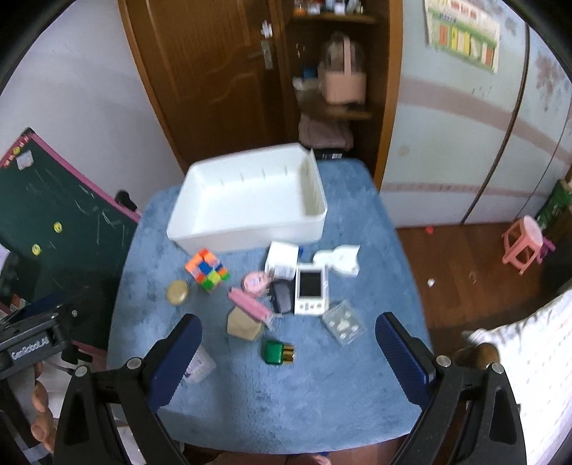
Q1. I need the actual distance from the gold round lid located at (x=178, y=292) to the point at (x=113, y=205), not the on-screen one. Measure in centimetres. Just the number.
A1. 48.2

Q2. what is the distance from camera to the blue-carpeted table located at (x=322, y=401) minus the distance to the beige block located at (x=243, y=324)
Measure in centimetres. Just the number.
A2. -5.9

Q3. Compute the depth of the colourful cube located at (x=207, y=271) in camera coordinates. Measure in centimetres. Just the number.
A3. 36.0

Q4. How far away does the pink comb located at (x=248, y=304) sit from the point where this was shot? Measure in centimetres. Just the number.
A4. 35.2

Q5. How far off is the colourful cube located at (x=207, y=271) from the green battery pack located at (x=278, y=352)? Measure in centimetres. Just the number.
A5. 17.9

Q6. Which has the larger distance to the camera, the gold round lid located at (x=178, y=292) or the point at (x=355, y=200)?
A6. point at (x=355, y=200)

